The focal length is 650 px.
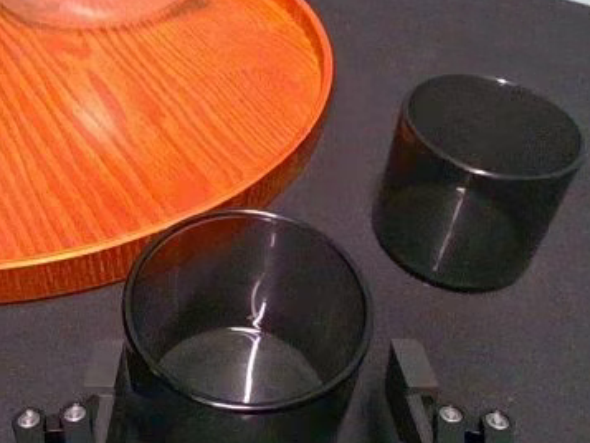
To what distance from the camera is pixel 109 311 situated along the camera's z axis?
23.4 centimetres

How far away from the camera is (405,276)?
0.869 ft

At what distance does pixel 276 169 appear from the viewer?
0.277 meters

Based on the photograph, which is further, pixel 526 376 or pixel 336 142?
pixel 336 142

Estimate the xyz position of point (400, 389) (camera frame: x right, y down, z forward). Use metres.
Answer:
(0.026, 0.042, 0.172)

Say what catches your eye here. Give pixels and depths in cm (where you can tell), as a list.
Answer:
- dark smoky glass (245, 338)
- round wooden tray (66, 169): 28.2 cm

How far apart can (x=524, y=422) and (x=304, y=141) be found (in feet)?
0.468

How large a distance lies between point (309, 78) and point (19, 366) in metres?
0.214

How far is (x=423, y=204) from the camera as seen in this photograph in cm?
24.5

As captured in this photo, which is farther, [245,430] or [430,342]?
[430,342]

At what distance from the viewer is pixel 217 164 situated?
0.968 feet

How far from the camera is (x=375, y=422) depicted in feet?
0.709

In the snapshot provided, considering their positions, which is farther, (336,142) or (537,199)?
(336,142)

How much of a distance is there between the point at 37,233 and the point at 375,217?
140 mm

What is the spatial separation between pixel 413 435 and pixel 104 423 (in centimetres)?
7.4

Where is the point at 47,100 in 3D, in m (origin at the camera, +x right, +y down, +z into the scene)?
(-0.126, -0.062, 0.317)

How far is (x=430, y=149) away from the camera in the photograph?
0.760 feet

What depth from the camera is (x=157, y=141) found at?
303 mm
